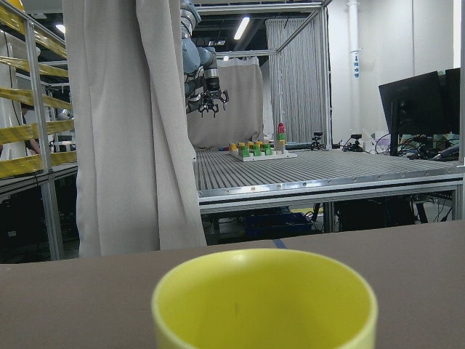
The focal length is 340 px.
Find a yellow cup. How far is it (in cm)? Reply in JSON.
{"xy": [267, 298], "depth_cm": 15.6}
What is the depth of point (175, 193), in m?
0.908
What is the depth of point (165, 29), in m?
0.869
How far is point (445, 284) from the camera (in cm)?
27.8
